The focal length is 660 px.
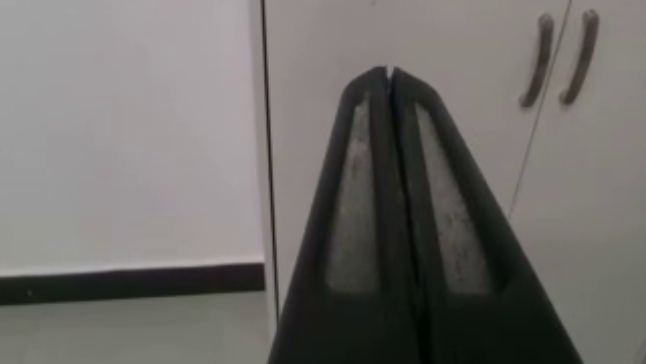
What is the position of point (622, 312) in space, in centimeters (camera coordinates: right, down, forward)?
(42.8, 18.4, 95.3)

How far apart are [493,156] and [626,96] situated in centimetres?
14.7

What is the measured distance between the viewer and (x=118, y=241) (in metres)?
1.196

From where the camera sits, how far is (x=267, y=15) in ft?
1.751

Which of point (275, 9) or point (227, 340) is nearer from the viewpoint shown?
point (275, 9)

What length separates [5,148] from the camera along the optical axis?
1.020m

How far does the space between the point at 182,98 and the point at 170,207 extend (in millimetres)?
241

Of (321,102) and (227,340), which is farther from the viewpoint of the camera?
(227,340)

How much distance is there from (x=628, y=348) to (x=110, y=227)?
87.2 cm

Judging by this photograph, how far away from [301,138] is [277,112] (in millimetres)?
41

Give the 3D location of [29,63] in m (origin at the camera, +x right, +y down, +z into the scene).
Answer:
(-0.411, -0.166, 0.916)

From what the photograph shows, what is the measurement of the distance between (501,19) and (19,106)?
722 millimetres

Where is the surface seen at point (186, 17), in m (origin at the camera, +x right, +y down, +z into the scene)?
(-0.187, -0.226, 0.889)

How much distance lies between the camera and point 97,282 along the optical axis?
124.2 centimetres

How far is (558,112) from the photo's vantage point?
66.6 cm

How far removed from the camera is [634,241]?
33.02 inches

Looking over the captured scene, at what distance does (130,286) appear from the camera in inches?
49.57

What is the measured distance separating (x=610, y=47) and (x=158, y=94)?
0.631m

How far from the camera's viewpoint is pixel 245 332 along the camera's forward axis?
4.109ft

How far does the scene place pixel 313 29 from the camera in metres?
0.551
